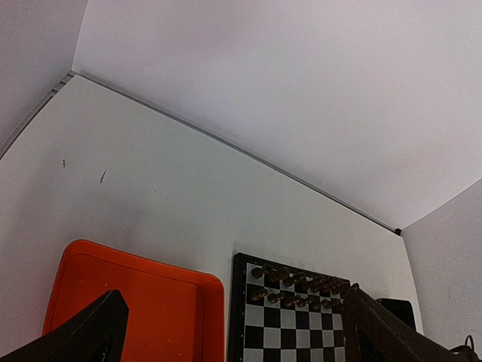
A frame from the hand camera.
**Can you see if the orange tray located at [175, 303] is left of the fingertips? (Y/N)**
Y

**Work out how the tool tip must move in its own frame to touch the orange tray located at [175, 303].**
0.075 m left, 0.182 m down and 0.135 m forward

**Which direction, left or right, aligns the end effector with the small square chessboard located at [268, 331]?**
right

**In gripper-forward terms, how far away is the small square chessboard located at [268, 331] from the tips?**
about 0.135 m

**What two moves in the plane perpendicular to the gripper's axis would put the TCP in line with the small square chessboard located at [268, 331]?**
0.049 m right and 0.250 m down

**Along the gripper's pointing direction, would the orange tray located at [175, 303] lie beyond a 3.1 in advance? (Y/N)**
Y

